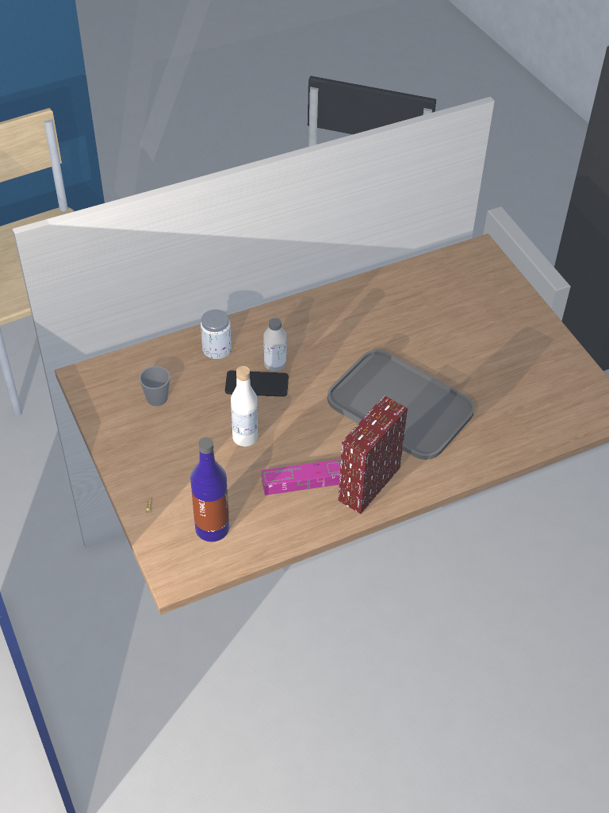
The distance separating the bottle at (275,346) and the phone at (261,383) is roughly 0.10 m.
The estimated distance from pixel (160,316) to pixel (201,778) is 1.25 m.
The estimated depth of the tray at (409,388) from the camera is 2.90 m.
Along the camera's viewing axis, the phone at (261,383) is 2.89 m out.
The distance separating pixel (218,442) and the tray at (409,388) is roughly 0.49 m.
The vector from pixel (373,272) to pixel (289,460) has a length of 0.67 m.
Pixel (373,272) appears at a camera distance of 3.16 m.
